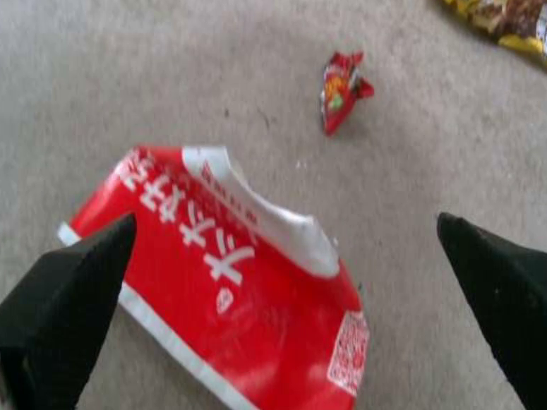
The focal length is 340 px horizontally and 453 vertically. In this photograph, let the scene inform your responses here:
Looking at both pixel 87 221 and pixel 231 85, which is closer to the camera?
pixel 87 221

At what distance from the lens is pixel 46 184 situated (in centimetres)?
20.0

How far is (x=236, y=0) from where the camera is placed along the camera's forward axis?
1.076ft

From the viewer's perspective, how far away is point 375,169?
28.8 centimetres

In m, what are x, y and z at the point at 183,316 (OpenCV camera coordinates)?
(-0.046, 0.042, 0.169)

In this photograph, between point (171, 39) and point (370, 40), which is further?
point (370, 40)

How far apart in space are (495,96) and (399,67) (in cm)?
11.8

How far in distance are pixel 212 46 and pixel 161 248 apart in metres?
0.16

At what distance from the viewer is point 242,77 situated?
0.29 metres

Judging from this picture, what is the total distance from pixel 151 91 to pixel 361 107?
18.0cm

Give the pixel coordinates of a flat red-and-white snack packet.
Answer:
(234,284)

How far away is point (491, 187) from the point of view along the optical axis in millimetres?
323

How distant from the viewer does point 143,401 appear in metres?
0.17

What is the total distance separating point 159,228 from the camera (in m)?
0.18

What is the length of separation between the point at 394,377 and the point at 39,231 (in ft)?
0.72

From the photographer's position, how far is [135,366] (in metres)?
0.17

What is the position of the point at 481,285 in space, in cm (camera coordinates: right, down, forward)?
(6.0, 1.7, 10.1)

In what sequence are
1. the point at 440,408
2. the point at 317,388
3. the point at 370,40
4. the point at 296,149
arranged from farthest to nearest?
1. the point at 370,40
2. the point at 296,149
3. the point at 440,408
4. the point at 317,388
